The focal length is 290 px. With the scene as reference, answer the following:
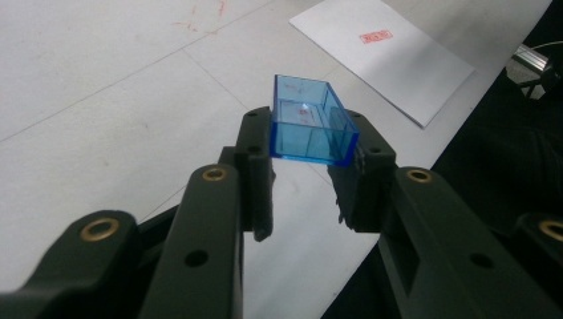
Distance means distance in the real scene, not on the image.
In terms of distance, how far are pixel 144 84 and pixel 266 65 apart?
0.092m

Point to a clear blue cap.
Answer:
[308, 120]

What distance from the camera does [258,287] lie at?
0.157 m

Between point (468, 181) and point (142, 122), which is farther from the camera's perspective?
point (468, 181)

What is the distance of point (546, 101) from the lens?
1.049ft

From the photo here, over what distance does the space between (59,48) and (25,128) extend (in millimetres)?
68

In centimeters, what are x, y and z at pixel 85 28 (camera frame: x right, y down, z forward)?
(-14.9, -10.0, 21.7)

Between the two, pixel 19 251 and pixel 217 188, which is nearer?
pixel 217 188

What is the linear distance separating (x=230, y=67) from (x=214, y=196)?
0.176 meters

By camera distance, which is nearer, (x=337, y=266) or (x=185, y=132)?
(x=337, y=266)

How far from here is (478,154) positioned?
0.231 m

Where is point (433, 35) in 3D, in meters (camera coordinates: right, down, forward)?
(0.153, -0.125, 0.288)

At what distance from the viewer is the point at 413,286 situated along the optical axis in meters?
0.065

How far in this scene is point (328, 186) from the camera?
0.632ft

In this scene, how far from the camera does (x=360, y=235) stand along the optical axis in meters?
0.181

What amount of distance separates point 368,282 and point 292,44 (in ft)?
0.633

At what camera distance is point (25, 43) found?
201mm

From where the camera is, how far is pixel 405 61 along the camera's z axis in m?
0.262
